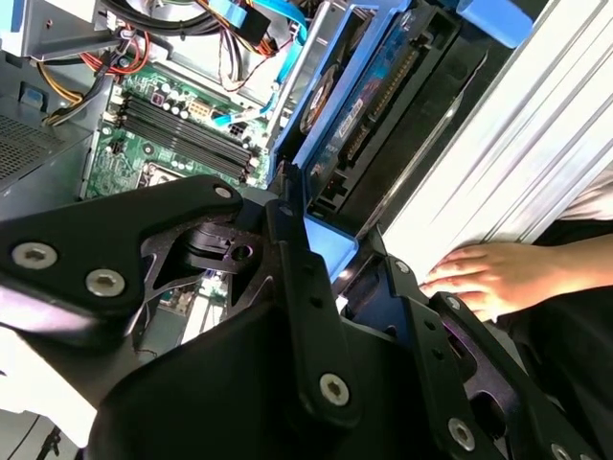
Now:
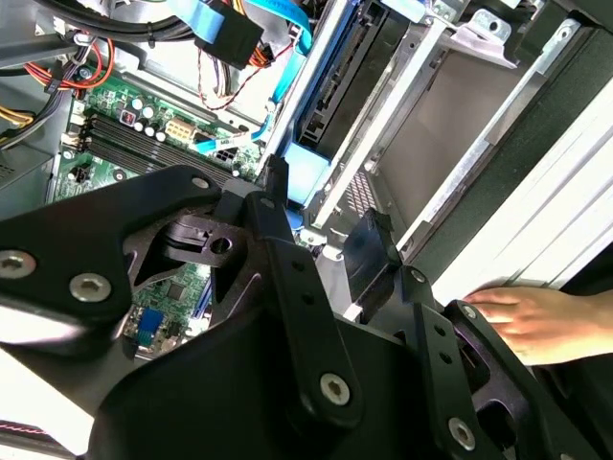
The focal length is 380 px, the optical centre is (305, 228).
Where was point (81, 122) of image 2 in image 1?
[120, 102]
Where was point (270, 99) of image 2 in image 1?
[275, 80]
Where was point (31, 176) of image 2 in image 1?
[73, 150]
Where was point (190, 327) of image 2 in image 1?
[203, 286]
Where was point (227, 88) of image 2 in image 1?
[239, 75]
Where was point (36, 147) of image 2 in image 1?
[79, 125]
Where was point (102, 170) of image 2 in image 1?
[134, 143]
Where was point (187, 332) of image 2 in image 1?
[200, 290]
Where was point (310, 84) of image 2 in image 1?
[308, 66]
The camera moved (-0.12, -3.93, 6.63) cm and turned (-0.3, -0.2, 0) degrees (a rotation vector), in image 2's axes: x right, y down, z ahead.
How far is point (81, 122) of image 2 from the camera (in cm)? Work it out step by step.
Same point in image 1: (120, 102)
Lens distortion: small
Corrected for the turn = (120, 102) rotated by (0.3, 0.2, 0) degrees = (121, 100)
Shift in x = 121 - 81 = 40 px
Pixels from centre = 121 - 305 = -184 px
Depth = (focal length × move right - pixels from centre × move ahead) / shift = (380 × (-0.12) - (-184) × 6.63) / 40 = (-45.6 - (-1219.92)) / 40 = 1174.32 / 40 = 29.4 cm
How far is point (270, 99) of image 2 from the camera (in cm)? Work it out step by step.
Same point in image 1: (275, 80)
Lens distortion: small
Corrected for the turn = (275, 80) rotated by (0.3, 0.2, 0) degrees = (276, 78)
Shift in y = 78 - 99 = -21 px
Pixels from centre = 78 - 228 = -150 px
Depth = (focal length × move down - pixels from centre × move ahead) / shift = (380 × (-3.93) - (-150) × 6.63) / (-21) = (-1493.4 - (-994.5)) / (-21) = -498.9 / (-21) = 23.8 cm
